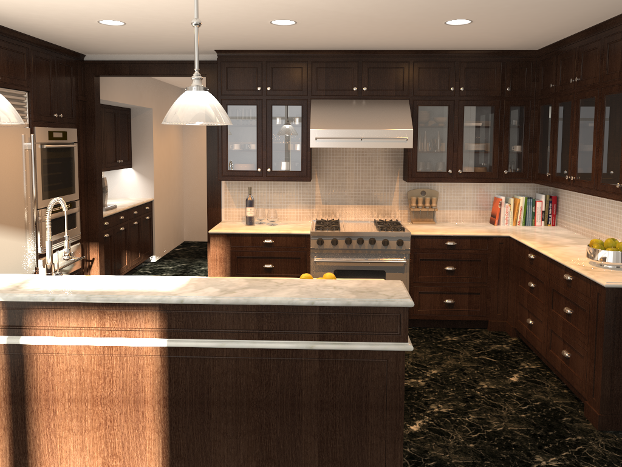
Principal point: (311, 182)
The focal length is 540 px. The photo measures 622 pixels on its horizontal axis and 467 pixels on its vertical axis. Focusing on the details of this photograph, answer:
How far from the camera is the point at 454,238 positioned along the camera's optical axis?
16.0 ft

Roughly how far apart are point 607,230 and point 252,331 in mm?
3391

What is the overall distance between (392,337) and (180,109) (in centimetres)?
132

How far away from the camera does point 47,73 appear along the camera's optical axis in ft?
15.6

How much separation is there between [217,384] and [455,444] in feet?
5.29

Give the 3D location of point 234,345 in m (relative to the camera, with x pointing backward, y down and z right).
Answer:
(-2.22, 0.67, -0.32)

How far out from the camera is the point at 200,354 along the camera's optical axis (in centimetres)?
225

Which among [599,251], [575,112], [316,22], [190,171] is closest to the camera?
[599,251]

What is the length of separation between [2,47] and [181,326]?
3.07 m

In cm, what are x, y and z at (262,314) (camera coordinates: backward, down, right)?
(-223, 55, -20)

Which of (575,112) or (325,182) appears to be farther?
(325,182)

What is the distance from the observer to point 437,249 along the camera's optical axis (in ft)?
16.1

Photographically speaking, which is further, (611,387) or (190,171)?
(190,171)

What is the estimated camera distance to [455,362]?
4.23m

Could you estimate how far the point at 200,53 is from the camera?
5355 millimetres

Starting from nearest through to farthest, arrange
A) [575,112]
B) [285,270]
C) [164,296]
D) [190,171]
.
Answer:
[164,296], [575,112], [285,270], [190,171]

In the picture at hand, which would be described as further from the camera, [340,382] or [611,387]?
[611,387]

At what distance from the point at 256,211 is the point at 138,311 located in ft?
10.1

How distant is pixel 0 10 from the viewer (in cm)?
357

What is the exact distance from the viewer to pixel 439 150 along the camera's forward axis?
16.9 feet

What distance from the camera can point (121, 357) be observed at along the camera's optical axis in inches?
89.2

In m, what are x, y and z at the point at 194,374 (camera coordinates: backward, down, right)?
(-2.26, 0.81, -0.49)

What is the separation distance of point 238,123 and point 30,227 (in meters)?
2.02
